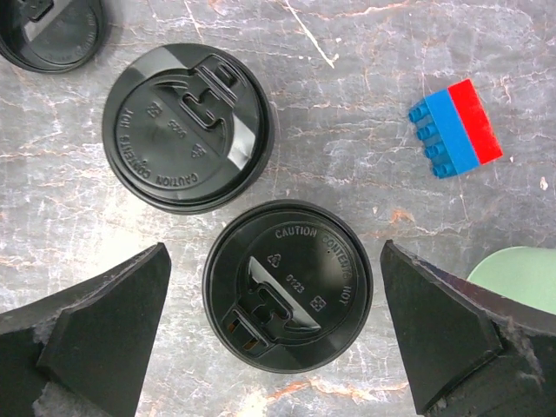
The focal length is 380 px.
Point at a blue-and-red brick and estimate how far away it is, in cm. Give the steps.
Position in the image: (455, 134)
Edges: (437, 92), (470, 169)
Apparent size = √((470 − 437)² + (169 − 92)²) = 84 px
Real size ≈ 6.3 cm
Depth = focal length × real size / apparent size = 380 × 6.3 / 84 = 28.5 cm
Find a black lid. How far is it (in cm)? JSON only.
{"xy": [46, 34], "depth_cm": 30.0}
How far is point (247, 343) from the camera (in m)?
0.186
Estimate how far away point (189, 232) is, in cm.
30.5
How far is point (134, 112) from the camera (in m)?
0.189
